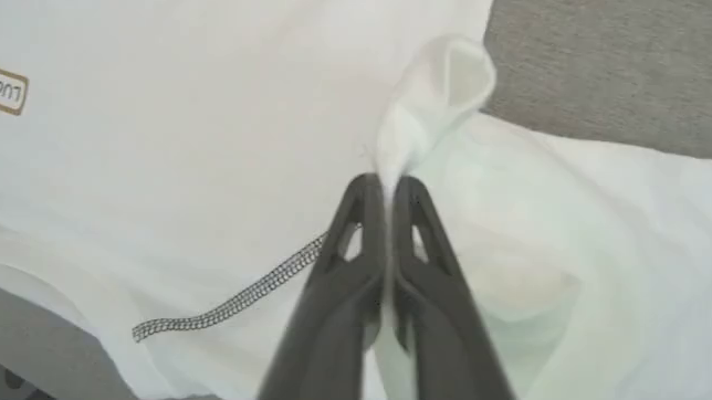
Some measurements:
Looking at this photo, is the spot at (598, 340) or the spot at (369, 24) farther from where the picture was taken?
Given the spot at (598, 340) and the spot at (369, 24), the farther one from the lens is the spot at (369, 24).
What is the distance between the camera and the spot at (327, 19)?
Relative to the camera, the spot at (327, 19) sits at a depth of 23.0 centimeters.
How far is the spot at (215, 225) from where the picture was taken?
The depth of the spot at (215, 225) is 24.3 centimeters.
Kindly provide the distance between the spot at (598, 340) and the spot at (369, 24).
Between the spot at (598, 340) and the spot at (369, 24), the distance is 14.9 centimeters.
